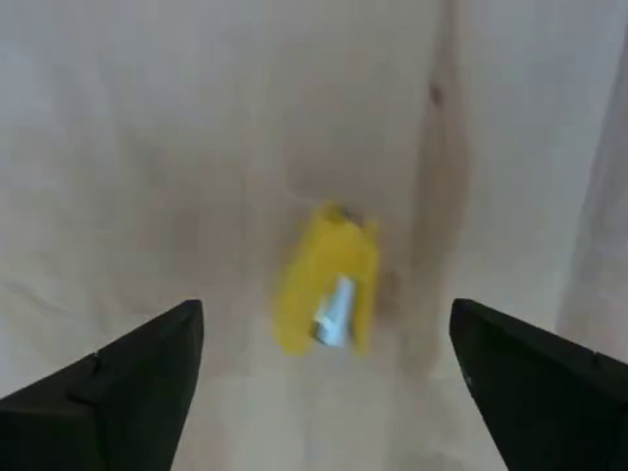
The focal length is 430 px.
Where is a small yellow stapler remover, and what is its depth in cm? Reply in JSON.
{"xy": [325, 280], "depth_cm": 11.4}
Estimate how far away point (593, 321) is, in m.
0.13
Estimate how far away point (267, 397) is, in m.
0.14
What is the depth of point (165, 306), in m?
0.13
